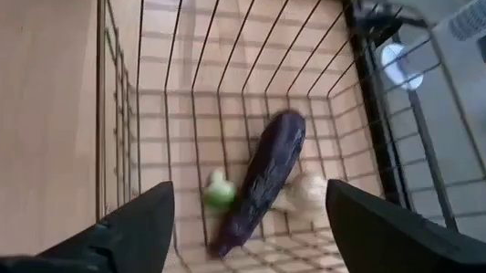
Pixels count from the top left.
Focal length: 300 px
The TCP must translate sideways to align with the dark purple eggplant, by 3cm right.
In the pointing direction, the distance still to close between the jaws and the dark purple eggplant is 14cm.
